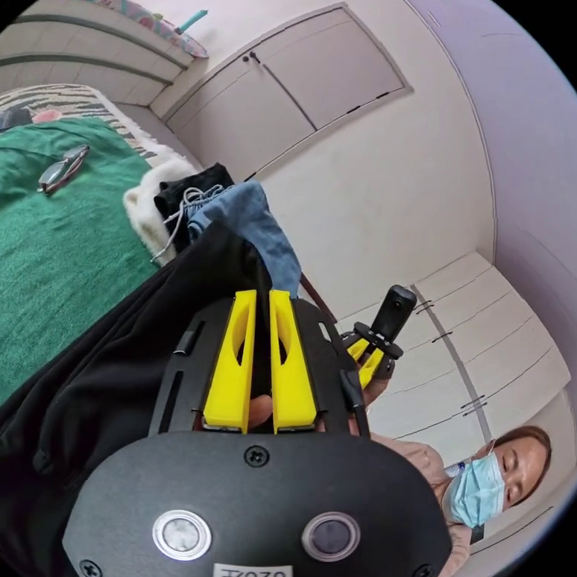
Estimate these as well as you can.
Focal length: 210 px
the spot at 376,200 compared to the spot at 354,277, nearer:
the spot at 376,200
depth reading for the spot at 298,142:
184 cm
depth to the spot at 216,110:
156 cm
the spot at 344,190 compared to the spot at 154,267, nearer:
the spot at 154,267
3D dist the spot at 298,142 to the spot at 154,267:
210 cm
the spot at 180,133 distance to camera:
165 cm
